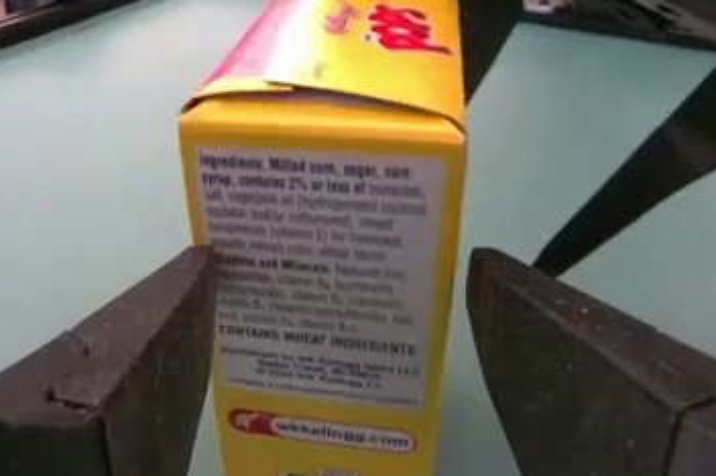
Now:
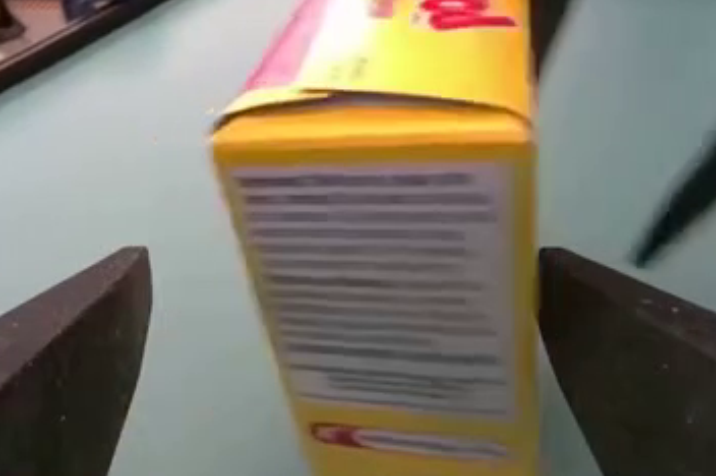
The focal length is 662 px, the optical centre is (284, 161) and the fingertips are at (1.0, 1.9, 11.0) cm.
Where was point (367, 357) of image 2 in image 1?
[295, 342]
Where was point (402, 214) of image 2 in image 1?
[346, 202]
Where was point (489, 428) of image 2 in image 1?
[397, 418]
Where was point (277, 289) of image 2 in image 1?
[221, 270]
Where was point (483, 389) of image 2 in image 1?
[397, 379]
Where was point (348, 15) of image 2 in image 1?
[308, 27]
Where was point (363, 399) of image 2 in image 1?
[285, 386]
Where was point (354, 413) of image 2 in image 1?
[275, 401]
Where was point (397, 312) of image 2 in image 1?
[329, 298]
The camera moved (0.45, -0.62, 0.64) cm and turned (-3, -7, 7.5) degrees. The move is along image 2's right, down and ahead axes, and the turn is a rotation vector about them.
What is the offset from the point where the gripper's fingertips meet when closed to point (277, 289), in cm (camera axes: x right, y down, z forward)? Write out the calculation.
In image 1: (221, 270)
Lens distortion: small
Corrected for the turn = (221, 270) rotated by (3, 7, -7.5) degrees = (314, 236)
Shift in y = 236 − 289 = -53 px
Pixels from centre = 236 − 161 = 75 px
Depth = (focal length × move down − pixels from centre × move ahead) ÷ shift = (662 × (-0.62) − 75 × 0.64) ÷ (-53) = (-410.44 − 48) ÷ (-53) = -458.44 ÷ (-53) = 8.6 cm
Right of the camera = (x − centre x) × depth ÷ focal length = (277 − 284) × 8.6 ÷ 662 = -0.1 cm
Down from the camera = (y − centre y) × depth ÷ focal length = (289 − 161) × 8.6 ÷ 662 = 1.7 cm
From the fingertips = (right, down, depth) − fingertips = (-0.1, 1.7, 8.6) − (1.0, 1.9, 11.0) = (-1.1, -0.2, -2.4) cm
Is that point where the fingertips would close? maybe
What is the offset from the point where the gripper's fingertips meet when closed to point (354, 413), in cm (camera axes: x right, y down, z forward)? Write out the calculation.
In image 1: (275, 401)
Lens distortion: small
Corrected for the turn = (275, 401) rotated by (3, 7, -7.5) degrees = (384, 358)
Shift in y = 358 − 413 = -55 px
Pixels from centre = 358 − 161 = 197 px
Depth = (focal length × move down − pixels from centre × move ahead) ÷ shift = (662 × (-0.62) − 197 × 0.64) ÷ (-55) = (-410.44 − 126.08) ÷ (-55) = -536.52 ÷ (-55) = 9.8 cm
Right of the camera = (x − centre x) × depth ÷ focal length = (354 − 284) × 9.8 ÷ 662 = 1.0 cm
Down from the camera = (y − centre y) × depth ÷ focal length = (413 − 161) × 9.8 ÷ 662 = 3.7 cm
From the fingertips = (right, down, depth) − fingertips = (1.0, 3.7, 9.8) − (1.0, 1.9, 11.0) = (0.0, 1.8, -1.2) cm
Is that point where the fingertips would close? maybe
